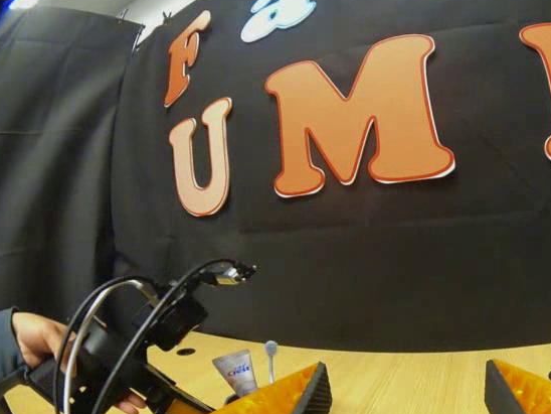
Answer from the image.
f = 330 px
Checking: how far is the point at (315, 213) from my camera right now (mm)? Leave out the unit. 635
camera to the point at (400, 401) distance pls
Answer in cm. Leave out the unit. 37.4
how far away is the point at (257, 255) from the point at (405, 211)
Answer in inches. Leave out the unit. 14.5
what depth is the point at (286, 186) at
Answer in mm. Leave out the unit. 671
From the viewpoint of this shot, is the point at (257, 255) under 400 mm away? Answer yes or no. no
